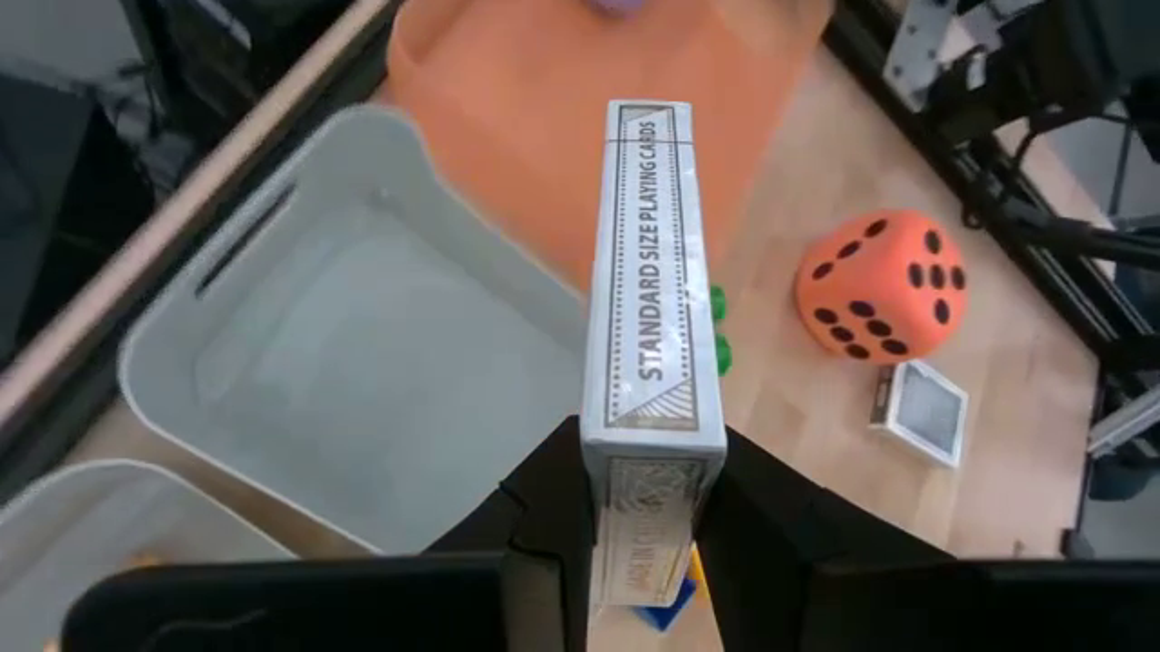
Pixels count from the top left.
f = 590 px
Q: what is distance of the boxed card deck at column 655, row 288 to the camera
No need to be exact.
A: 9 centimetres
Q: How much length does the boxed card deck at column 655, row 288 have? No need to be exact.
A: 10 centimetres
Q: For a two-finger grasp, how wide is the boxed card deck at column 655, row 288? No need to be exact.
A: 2 centimetres
